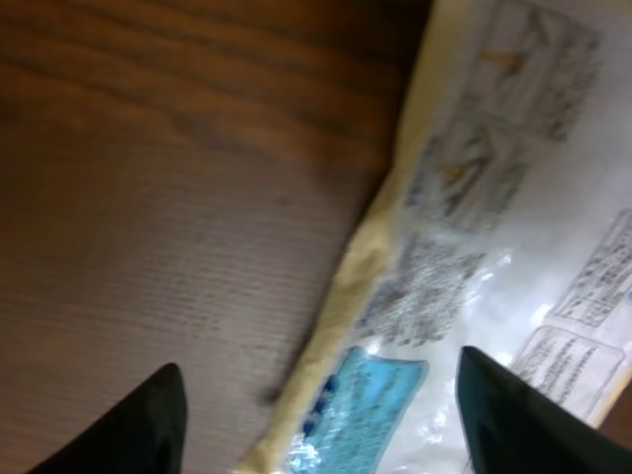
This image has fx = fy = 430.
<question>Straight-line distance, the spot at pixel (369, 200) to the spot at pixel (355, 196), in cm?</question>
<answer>0.6 centimetres</answer>
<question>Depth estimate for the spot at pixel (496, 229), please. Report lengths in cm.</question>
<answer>13.3 centimetres</answer>
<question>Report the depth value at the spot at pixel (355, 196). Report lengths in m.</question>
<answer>0.172 metres</answer>
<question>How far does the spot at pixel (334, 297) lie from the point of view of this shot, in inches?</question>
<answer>6.5 inches</answer>
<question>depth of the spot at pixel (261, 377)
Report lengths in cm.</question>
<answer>19.3 centimetres</answer>
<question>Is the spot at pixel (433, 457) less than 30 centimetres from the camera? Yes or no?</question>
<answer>yes</answer>
